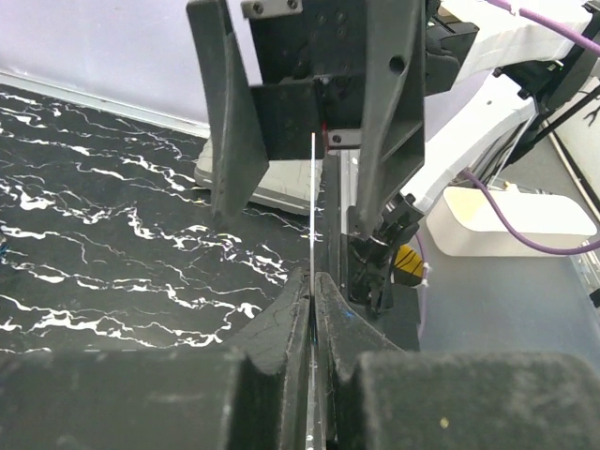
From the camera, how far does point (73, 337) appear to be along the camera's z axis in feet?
1.519

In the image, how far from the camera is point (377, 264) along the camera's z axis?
0.597 meters

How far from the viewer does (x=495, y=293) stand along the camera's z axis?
690 mm

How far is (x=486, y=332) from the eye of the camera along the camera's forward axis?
2.057 feet

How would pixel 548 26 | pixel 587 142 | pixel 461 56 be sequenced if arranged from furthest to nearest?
pixel 587 142 → pixel 548 26 → pixel 461 56

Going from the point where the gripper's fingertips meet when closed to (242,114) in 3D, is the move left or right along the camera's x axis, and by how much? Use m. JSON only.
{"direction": "left", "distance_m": 0.036}

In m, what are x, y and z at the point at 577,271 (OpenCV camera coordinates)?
(0.566, 0.094, 0.793)

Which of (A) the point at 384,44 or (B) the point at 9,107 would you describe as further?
(B) the point at 9,107

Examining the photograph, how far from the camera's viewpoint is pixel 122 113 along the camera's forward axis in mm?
746

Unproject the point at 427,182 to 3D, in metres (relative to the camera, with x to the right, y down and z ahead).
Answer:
(0.165, -0.055, 0.519)

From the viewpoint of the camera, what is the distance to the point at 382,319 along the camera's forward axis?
0.592 meters

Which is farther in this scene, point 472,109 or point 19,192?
point 19,192

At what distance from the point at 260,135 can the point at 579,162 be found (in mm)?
3146

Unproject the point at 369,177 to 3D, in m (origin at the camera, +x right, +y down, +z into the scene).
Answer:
(0.032, -0.021, 0.183)

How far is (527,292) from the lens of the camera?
0.712 m

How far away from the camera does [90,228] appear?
1.856 ft

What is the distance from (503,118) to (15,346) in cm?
61.3

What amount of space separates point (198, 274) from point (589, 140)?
9.935ft

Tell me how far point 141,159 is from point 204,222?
0.542 feet

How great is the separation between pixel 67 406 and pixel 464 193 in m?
0.759

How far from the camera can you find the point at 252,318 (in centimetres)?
53.9

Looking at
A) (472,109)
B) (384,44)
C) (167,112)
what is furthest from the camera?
(167,112)

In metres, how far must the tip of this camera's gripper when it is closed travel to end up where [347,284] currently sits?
0.476

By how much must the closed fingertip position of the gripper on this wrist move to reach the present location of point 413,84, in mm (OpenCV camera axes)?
(53, -90, 53)

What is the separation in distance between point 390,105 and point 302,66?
0.070m

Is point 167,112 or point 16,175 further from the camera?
point 167,112

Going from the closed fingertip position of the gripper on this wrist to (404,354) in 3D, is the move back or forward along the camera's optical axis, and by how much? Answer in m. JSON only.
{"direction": "back", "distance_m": 0.116}
